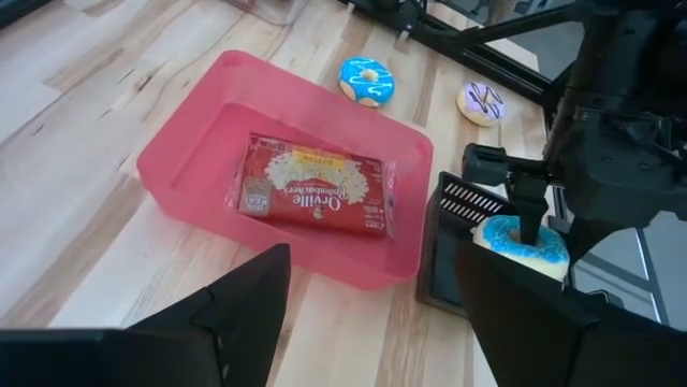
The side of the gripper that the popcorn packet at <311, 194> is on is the left.
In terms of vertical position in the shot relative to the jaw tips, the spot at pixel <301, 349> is further down.
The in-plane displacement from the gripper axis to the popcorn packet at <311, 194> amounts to 4.7 centimetres left and 6.9 centimetres down.
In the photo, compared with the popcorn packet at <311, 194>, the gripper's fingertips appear lower.
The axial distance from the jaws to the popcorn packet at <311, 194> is 25.4 centimetres.
